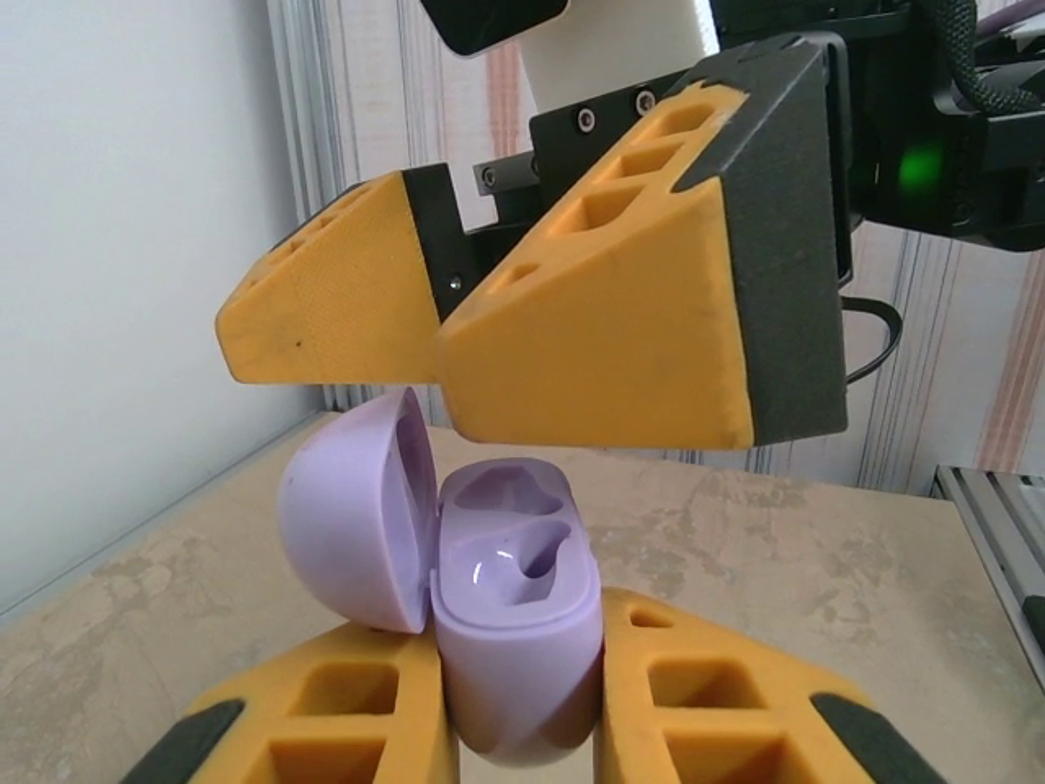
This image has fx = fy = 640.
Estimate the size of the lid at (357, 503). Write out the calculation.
True size ≈ 2.6 cm
Opposite edges: (357, 409), (357, 621)
Size in the image = 621 − 409 = 212 px
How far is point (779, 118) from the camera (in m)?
0.08
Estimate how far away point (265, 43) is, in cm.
77.2
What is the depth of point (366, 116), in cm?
74.6
